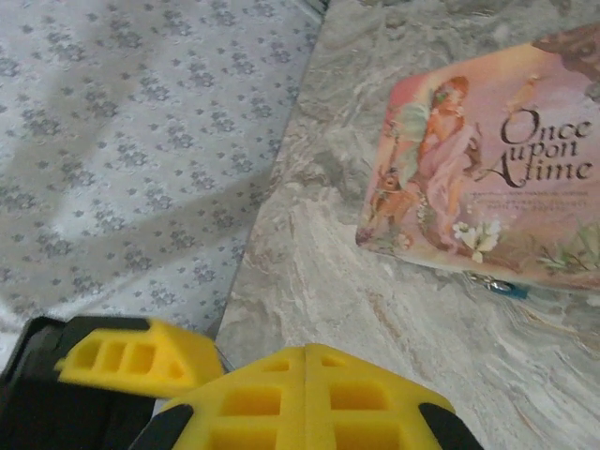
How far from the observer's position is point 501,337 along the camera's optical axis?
1.039ft

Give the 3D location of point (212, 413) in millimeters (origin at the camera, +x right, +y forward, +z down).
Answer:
(-15, 62, 32)

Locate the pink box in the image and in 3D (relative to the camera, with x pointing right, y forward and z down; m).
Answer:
(487, 178), at (0.141, 0.274, -0.035)

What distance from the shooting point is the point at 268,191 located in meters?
0.68

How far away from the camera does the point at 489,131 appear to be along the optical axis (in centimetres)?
28.2

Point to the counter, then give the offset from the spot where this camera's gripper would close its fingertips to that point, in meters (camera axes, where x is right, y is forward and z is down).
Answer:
(356, 281), offset (0.069, 0.367, 0.035)

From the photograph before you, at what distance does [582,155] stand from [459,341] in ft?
0.64

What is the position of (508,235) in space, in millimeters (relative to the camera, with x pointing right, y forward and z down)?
(144, 252, 7)

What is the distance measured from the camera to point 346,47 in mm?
604

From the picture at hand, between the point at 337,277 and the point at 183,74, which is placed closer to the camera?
the point at 337,277

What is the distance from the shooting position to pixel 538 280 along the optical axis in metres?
0.23

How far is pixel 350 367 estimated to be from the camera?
78 mm

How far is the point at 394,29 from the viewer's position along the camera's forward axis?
1.716ft

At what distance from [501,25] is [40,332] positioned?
1.585ft

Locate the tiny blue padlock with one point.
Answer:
(506,289)

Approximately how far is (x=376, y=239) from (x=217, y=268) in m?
0.47

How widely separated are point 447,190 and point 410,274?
0.438ft

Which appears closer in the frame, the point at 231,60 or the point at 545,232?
the point at 545,232

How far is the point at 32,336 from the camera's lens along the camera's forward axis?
16.4cm

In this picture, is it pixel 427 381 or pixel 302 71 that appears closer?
pixel 427 381
